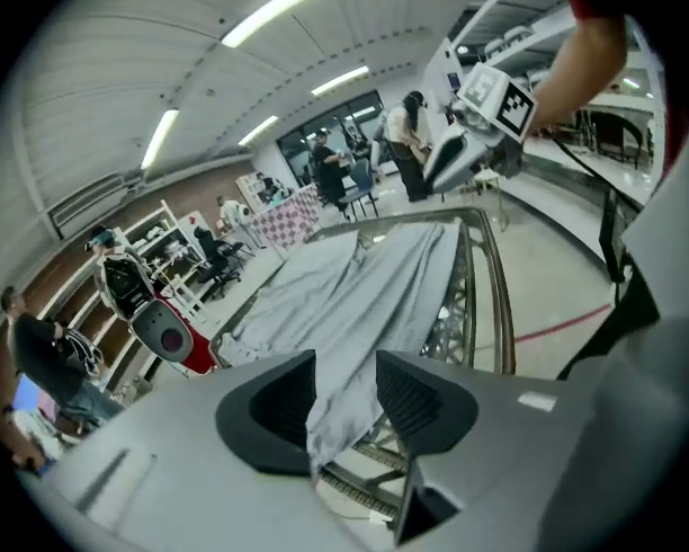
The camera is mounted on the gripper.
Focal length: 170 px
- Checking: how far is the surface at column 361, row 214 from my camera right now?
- About 277.7 centimeters
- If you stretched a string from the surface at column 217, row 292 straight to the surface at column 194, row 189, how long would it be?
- About 284.7 centimeters
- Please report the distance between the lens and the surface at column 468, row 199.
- About 177.3 centimeters
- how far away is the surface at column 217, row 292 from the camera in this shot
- About 271.8 centimeters
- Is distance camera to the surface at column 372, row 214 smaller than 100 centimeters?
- No
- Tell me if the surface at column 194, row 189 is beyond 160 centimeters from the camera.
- Yes
